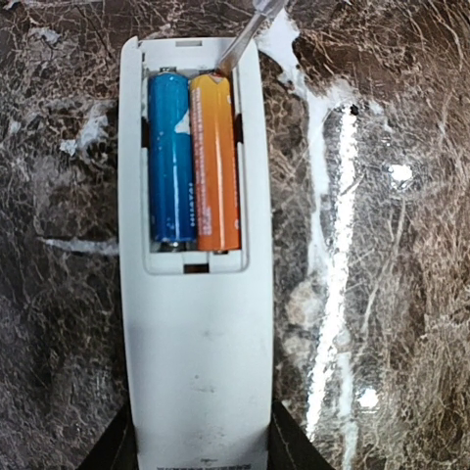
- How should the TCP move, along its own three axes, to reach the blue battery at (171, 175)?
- 8 millimetres to the left / 69 millimetres up / 12 millimetres forward
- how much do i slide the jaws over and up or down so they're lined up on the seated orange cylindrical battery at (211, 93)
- 1 millimetre to the right / 87 millimetres up
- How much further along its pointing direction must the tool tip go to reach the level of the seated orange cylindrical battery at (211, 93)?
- about 20 millimetres
